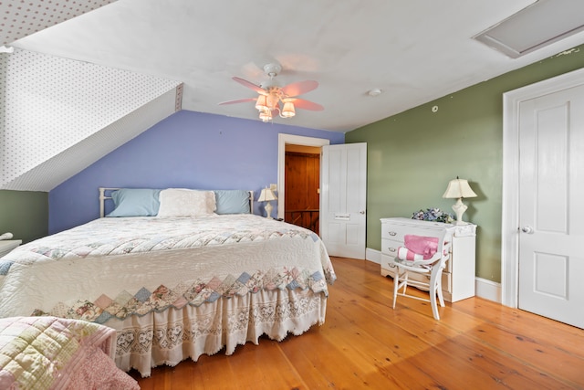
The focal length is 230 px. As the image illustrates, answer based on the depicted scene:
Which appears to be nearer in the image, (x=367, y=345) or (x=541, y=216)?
(x=367, y=345)

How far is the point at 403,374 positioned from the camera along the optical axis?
145 centimetres

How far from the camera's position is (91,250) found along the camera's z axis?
1.31m

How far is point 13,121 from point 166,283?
1.99 meters

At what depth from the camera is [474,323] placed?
2.04 metres

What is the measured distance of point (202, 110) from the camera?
3.48 meters

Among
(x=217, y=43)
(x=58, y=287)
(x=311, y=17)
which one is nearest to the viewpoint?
(x=58, y=287)

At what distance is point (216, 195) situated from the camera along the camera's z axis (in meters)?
3.45

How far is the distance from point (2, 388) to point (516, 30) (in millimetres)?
3172

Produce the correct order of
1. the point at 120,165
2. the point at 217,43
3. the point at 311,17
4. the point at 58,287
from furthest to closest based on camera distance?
the point at 120,165 → the point at 217,43 → the point at 311,17 → the point at 58,287

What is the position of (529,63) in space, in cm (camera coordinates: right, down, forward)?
(227, -125, 224)

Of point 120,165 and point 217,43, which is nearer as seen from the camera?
point 217,43

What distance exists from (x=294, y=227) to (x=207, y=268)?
796mm

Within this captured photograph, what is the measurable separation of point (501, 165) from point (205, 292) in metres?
3.04

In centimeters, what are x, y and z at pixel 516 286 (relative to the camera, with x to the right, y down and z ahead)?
(221, 90, 231)

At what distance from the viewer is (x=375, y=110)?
11.4 feet

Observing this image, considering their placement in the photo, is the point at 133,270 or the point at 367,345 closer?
the point at 133,270

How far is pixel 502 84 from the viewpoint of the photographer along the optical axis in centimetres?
245

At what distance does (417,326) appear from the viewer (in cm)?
199

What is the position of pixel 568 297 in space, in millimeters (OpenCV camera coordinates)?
(2366, 873, 2006)

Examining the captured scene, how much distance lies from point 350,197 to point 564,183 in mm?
2523

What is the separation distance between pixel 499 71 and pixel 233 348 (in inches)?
138

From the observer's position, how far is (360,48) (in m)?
1.99
